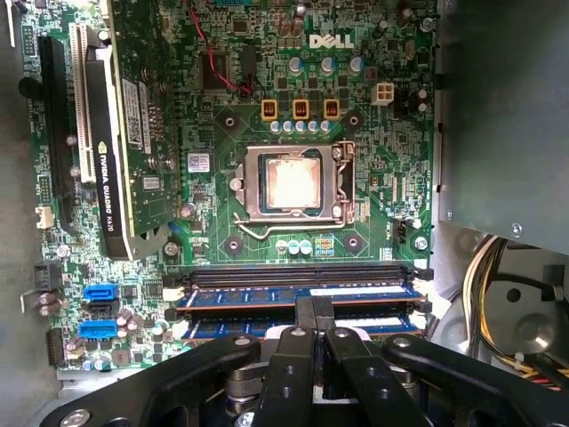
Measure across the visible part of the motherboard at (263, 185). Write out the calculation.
True size ≈ 24.4 cm
Edges: (36, 185), (430, 185)
Size in the image = 430 − 36 = 394 px
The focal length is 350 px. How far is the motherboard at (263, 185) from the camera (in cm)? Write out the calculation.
Distance from the camera = focal length × true size ÷ size in the image = 350 × 24.4 ÷ 394 = 21.7 cm
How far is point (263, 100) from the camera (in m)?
0.20
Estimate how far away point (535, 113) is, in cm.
14.4
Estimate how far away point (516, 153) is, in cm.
15.5
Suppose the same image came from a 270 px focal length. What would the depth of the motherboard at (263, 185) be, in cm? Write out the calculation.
Distance from the camera = focal length × true size ÷ size in the image = 270 × 24.4 ÷ 394 = 16.7 cm
